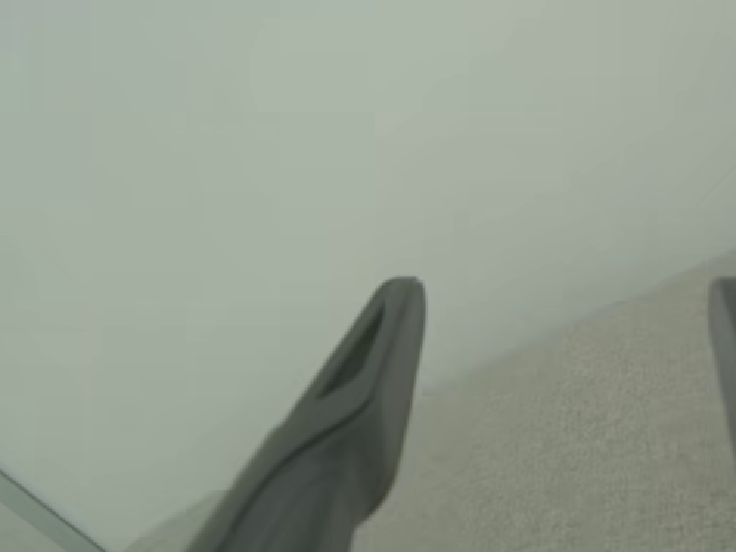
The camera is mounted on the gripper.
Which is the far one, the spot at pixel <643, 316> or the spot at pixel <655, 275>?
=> The farther one is the spot at pixel <655, 275>.
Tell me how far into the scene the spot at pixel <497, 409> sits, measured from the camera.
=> Roughly 46.2 centimetres.
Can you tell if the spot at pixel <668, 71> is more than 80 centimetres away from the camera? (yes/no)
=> no
